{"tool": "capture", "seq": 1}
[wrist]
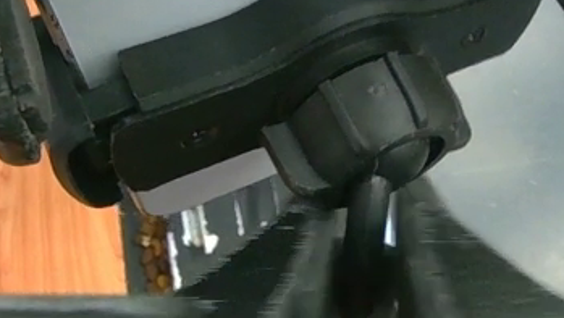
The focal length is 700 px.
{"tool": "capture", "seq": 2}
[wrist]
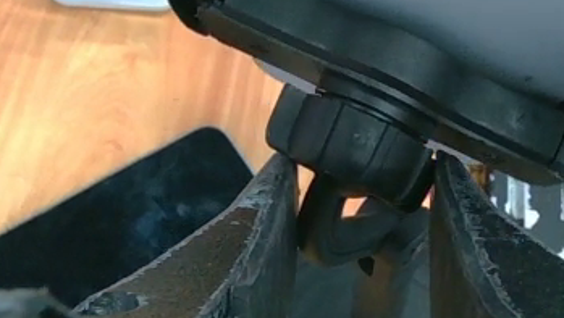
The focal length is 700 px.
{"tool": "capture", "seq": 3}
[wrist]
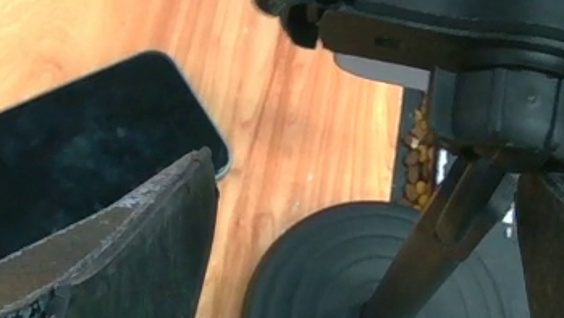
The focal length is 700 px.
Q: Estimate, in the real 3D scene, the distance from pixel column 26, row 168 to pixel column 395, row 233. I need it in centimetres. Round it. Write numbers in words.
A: sixteen centimetres
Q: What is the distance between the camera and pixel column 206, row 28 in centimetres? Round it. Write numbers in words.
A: thirty-five centimetres
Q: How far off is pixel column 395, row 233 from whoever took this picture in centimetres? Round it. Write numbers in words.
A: thirty-two centimetres
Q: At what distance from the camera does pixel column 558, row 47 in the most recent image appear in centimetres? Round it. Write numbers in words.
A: ten centimetres
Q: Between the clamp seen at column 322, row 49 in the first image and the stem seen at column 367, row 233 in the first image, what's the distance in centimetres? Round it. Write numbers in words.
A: three centimetres
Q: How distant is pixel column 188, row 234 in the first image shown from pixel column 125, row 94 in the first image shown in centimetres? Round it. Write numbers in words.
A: thirty centimetres
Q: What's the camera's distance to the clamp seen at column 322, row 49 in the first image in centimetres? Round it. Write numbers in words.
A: ten centimetres
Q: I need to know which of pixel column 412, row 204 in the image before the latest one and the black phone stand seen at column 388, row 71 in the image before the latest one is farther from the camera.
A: pixel column 412, row 204 in the image before the latest one
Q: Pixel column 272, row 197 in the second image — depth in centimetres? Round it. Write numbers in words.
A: twelve centimetres
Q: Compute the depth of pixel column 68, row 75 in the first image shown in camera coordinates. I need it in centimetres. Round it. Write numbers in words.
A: ten centimetres
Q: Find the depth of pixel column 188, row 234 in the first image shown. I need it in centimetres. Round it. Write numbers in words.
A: thirty-nine centimetres
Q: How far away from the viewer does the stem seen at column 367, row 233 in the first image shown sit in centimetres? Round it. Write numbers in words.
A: ten centimetres
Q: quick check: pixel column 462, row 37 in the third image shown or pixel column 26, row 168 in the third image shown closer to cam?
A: pixel column 462, row 37 in the third image shown
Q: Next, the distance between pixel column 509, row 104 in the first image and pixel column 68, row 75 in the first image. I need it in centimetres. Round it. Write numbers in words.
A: forty-four centimetres
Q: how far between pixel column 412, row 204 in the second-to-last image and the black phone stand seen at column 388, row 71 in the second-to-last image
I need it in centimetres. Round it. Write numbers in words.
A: three centimetres
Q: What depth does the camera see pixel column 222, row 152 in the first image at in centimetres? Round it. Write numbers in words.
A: eleven centimetres
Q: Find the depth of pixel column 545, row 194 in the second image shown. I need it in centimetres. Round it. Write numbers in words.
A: thirty-six centimetres
